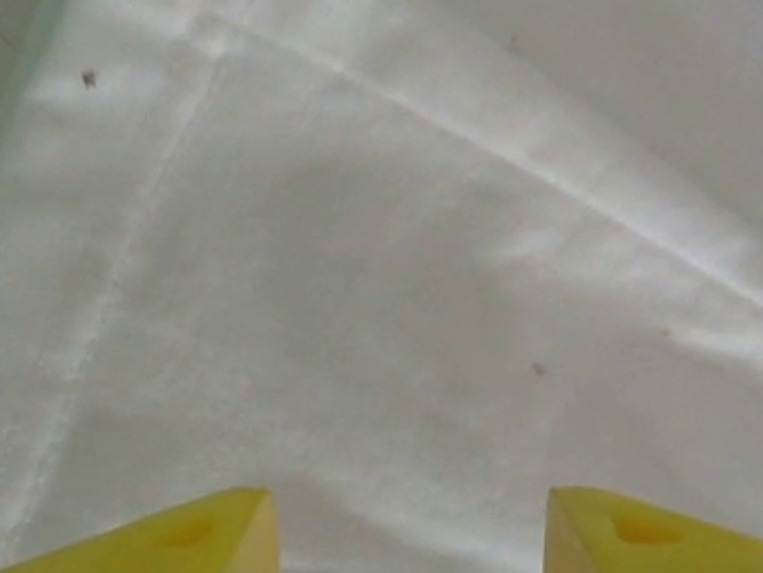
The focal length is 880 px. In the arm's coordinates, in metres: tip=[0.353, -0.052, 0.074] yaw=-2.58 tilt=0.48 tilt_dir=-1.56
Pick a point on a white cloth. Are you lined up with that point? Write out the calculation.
White cloth: pixel (529, 105)
Going straight down, the gripper lands at: (321, 399)
Offset right in the picture ≈ 0.035 m
Offset up in the picture ≈ 0.049 m
Picture right, in the arm's axes = (cos(yaw), sin(yaw)) = (cos(-2.58), sin(-2.58)) = (-0.846, -0.533)
Picture up, in the arm's axes = (-sin(yaw), cos(yaw)) = (0.533, -0.846)
Move = offset right · picture right + offset up · picture up = 0.035 · (-0.846, -0.533) + 0.049 · (0.533, -0.846) = (-0.003, -0.060) m
Goal = tip + move = (0.353, -0.052) + (-0.003, -0.060) = (0.350, -0.112) m
Length of the move = √((-0.003)² + (-0.060)²) = 0.060 m
Lined up (within 0.02 m)? 0.060 ≥ 0.02, so no
